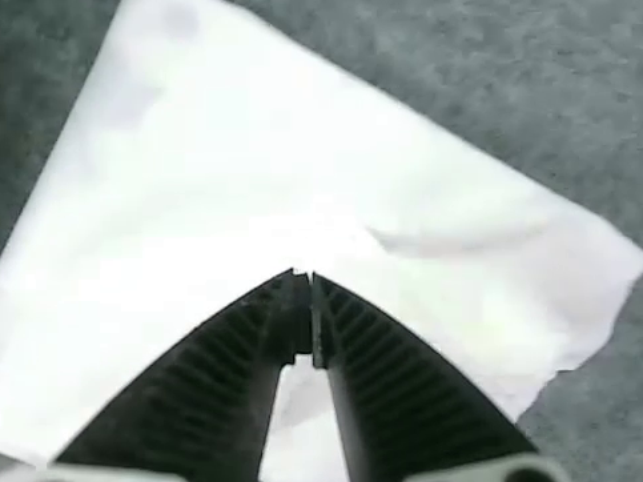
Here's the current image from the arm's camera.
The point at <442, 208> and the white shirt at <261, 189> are 5.9 centimetres apart.
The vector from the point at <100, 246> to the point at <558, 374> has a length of 16.5 centimetres.
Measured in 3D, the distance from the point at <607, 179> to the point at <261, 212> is 11.8 centimetres.
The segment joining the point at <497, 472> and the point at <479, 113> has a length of 13.9 centimetres.
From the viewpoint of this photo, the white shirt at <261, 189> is 19.2 centimetres away.
